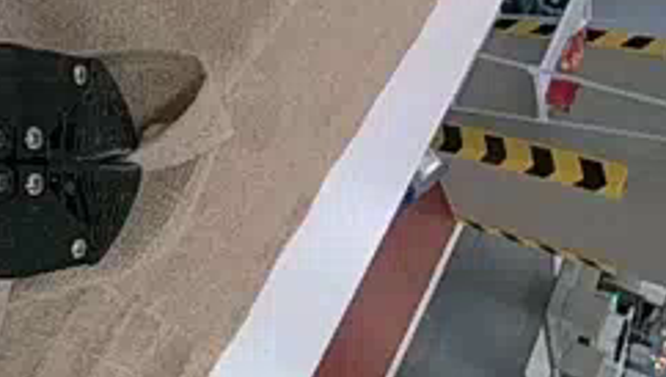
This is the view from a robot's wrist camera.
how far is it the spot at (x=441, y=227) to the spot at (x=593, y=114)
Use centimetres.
103.3 centimetres

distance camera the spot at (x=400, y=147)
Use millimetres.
532 millimetres

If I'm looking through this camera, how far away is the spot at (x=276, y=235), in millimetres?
395 millimetres

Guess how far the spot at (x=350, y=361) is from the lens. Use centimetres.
258.2 centimetres

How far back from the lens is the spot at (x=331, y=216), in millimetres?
469 millimetres

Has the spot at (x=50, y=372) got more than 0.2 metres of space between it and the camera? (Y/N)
Y

